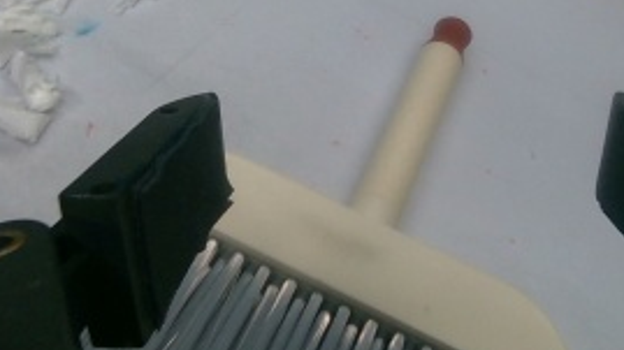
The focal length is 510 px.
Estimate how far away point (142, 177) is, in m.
0.069
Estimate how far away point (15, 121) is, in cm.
19.4
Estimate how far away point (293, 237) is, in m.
0.170
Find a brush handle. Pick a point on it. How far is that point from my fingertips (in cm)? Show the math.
Where the fingertips would meet: pixel (412, 135), depth ≈ 11.2 cm
Brush handle: pixel (381, 193), depth ≈ 20.7 cm
Ahead = object depth − fingertip depth = 20.7 − 11.2 = 9.5 cm
Right of the fingertips ≈ -0.5 cm
Down from the fingertips ≈ 2.9 cm
Total distance = √(ahead² + right² + down²) = √(9.5² + (-0.5)² + 2.9²) = 9.9 cm
